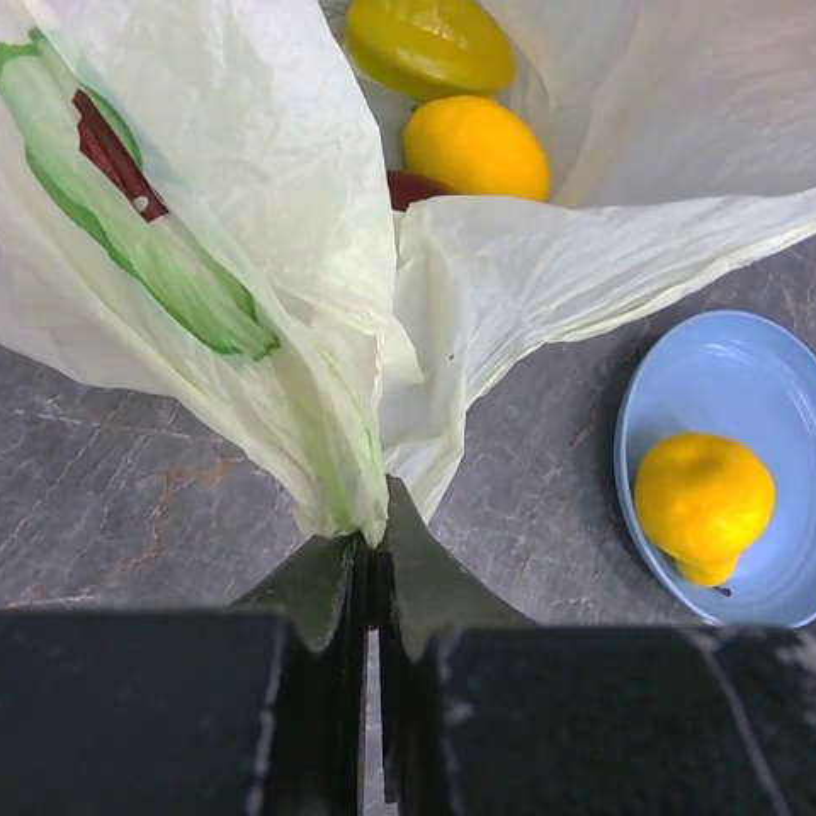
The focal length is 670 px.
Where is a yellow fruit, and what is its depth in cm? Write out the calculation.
Location: (464, 143)
Edge pixels: (403, 139), (543, 151)
Size in the image = √((543 - 403)² + (151 - 139)²) = 141 px
True size ≈ 7.5 cm
Depth = focal length × true size / size in the image = 670 × 7.5 / 141 = 35.6 cm
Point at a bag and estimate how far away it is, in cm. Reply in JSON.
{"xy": [131, 187], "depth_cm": 11.5}
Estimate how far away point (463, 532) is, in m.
0.36
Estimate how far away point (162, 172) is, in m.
0.12
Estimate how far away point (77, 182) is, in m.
0.12
